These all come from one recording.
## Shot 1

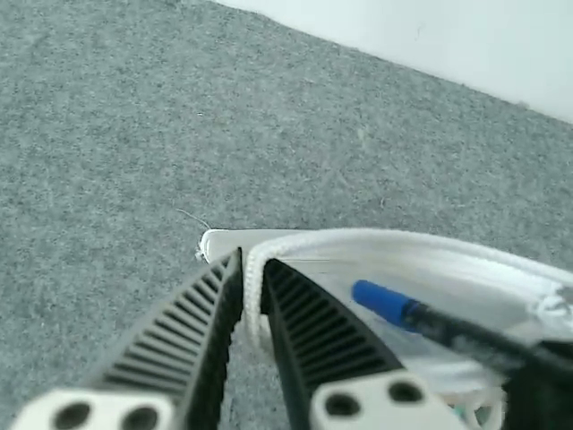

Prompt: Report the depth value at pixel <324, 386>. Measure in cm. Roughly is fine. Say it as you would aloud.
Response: eight centimetres

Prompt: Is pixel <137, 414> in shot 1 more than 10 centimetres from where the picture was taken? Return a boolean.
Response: false

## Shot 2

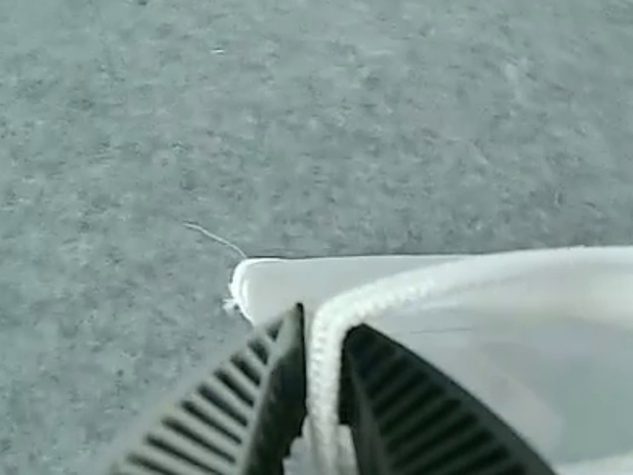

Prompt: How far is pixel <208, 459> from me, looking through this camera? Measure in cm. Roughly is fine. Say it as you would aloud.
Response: ten centimetres

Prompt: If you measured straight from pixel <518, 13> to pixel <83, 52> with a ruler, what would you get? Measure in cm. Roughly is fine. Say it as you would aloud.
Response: twenty-five centimetres

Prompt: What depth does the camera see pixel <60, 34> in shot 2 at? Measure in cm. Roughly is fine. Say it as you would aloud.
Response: forty centimetres

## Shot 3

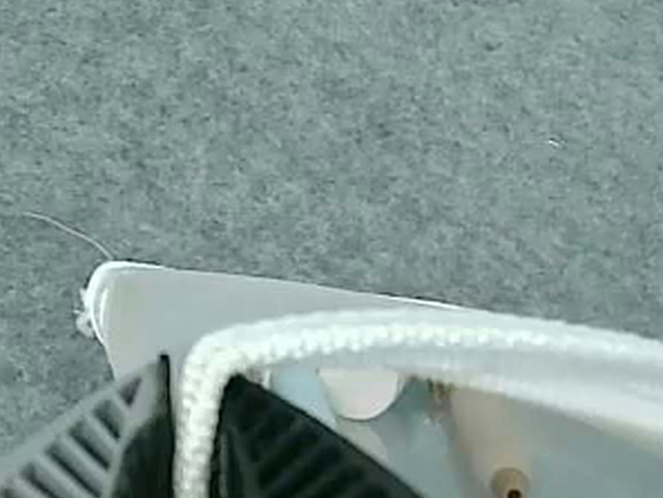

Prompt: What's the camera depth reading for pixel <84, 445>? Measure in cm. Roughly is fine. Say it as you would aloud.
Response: twelve centimetres

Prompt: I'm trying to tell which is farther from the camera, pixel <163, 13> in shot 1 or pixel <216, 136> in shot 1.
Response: pixel <163, 13> in shot 1

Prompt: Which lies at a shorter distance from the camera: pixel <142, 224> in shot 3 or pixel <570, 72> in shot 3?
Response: pixel <142, 224> in shot 3

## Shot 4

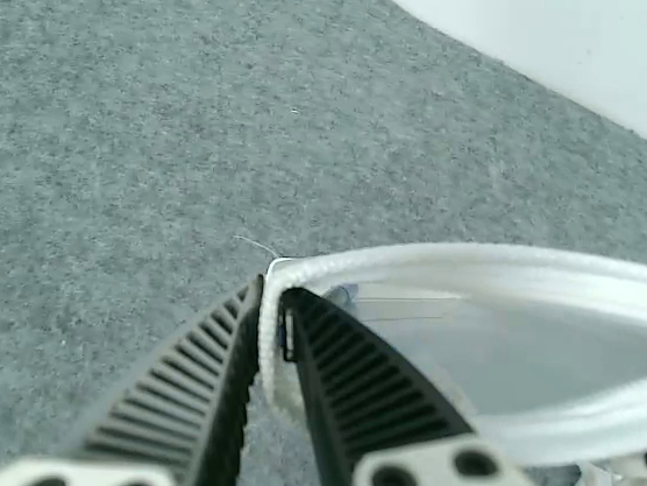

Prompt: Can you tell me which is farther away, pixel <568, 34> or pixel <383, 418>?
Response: pixel <568, 34>

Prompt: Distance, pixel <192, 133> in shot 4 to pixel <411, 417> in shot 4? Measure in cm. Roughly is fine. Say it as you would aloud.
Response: thirty-one centimetres

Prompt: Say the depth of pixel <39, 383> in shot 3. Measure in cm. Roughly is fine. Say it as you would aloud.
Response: thirty centimetres

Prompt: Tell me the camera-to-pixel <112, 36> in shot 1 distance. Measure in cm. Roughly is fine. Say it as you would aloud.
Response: forty-one centimetres

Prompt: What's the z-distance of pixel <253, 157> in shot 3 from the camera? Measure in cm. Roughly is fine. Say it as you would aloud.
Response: thirty-seven centimetres

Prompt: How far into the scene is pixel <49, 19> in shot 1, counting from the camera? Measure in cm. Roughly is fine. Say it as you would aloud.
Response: forty-one centimetres

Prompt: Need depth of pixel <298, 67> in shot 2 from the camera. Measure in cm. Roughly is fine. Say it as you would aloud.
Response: forty centimetres

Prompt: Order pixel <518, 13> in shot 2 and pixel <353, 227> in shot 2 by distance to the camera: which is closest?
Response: pixel <353, 227> in shot 2

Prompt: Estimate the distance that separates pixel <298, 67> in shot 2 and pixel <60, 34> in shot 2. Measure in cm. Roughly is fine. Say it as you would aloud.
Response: twelve centimetres

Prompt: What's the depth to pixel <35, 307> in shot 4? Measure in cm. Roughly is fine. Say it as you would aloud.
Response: twenty-eight centimetres

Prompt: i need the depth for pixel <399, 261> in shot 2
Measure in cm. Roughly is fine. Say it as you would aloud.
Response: thirty-five centimetres

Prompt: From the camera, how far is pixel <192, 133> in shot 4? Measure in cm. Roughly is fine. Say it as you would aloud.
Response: thirty-six centimetres

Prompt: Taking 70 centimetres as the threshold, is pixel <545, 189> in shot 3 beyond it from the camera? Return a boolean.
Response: false

